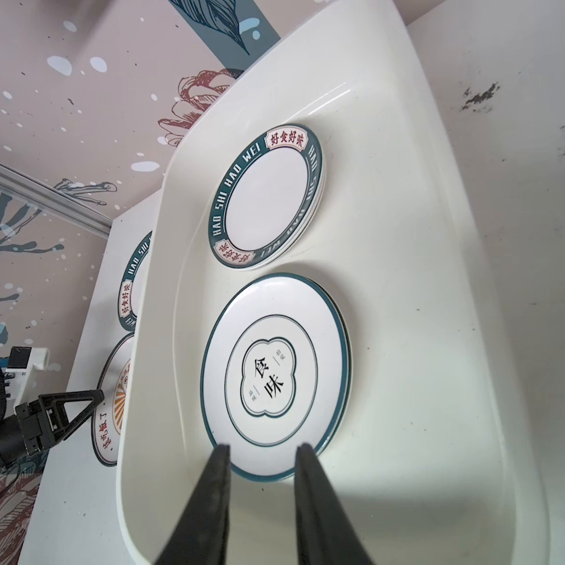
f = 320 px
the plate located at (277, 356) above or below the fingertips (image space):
Above.
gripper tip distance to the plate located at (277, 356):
0.222 m.
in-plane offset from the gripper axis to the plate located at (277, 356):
0.019 m right / 0.119 m down.
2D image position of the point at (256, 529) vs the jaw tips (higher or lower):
Lower.
